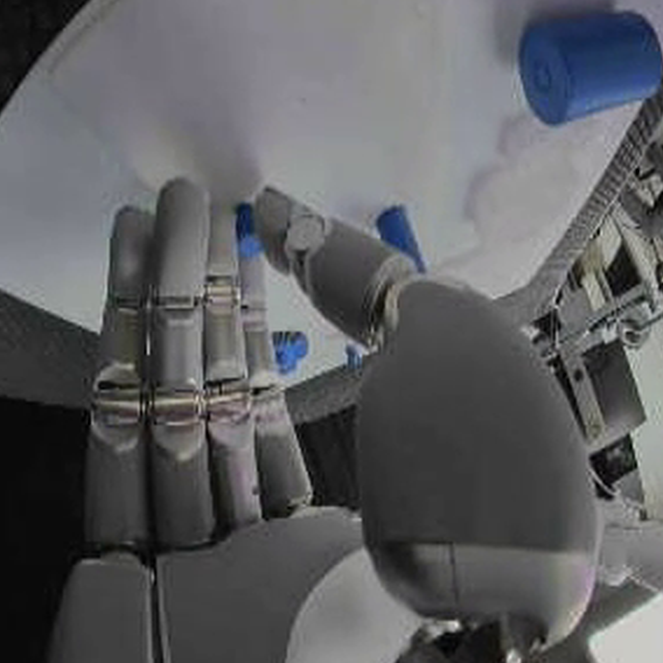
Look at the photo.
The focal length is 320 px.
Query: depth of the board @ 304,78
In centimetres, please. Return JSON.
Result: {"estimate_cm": 8.7}
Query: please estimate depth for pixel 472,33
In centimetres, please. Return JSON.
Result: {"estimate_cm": 8.7}
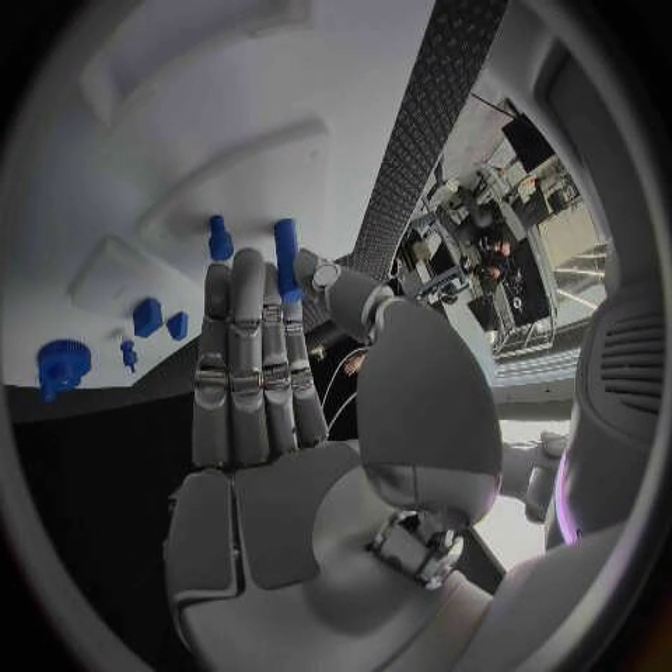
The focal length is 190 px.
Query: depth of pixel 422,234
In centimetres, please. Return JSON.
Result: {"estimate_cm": 115.7}
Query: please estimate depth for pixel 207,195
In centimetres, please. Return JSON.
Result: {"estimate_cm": 7.5}
